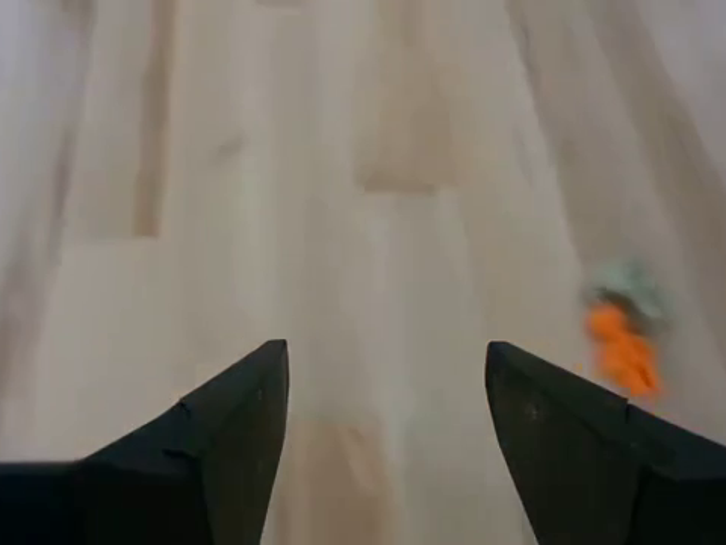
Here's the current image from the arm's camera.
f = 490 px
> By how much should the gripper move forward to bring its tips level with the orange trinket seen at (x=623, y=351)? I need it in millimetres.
66
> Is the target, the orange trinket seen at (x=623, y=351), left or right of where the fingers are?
right
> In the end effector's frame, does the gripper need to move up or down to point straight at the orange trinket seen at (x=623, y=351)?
down
